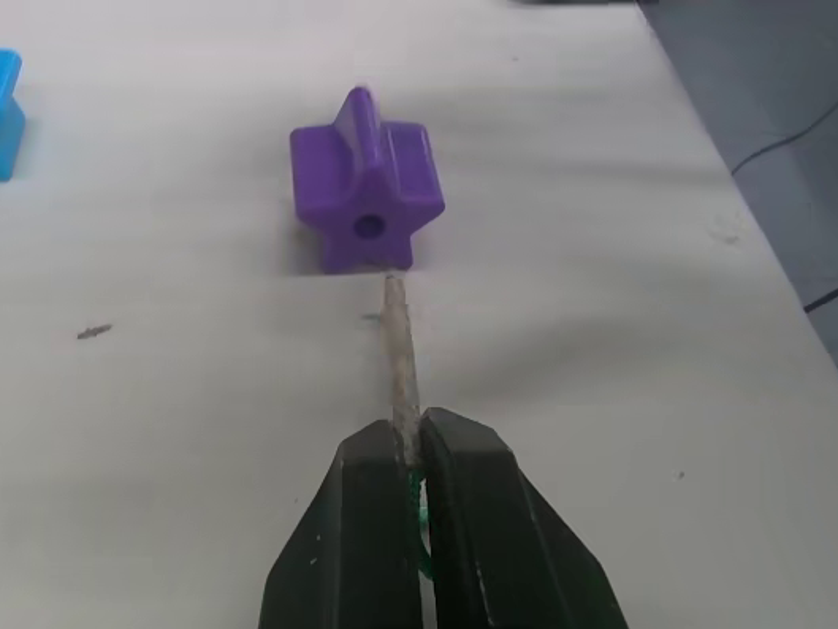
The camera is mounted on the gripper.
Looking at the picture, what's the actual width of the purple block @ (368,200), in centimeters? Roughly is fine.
3
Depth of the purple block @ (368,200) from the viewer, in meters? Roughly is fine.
0.13
